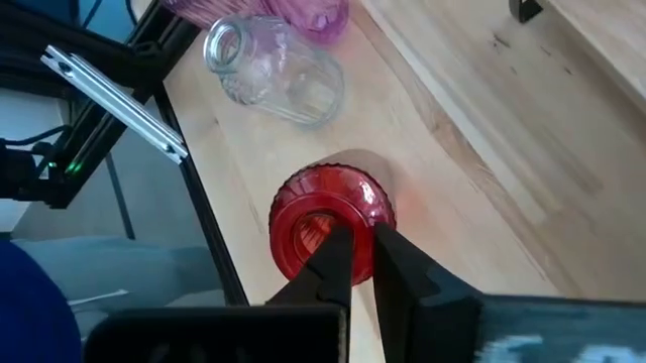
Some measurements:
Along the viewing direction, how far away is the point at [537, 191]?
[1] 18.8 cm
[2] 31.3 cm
1
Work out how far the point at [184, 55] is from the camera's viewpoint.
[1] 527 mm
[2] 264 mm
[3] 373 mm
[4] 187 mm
3
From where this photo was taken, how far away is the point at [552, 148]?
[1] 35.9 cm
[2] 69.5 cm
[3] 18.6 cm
3
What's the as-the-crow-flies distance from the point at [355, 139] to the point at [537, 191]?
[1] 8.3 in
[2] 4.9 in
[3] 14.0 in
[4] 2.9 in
2
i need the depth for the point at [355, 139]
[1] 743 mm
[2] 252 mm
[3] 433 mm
2
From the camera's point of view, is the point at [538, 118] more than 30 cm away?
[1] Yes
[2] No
2
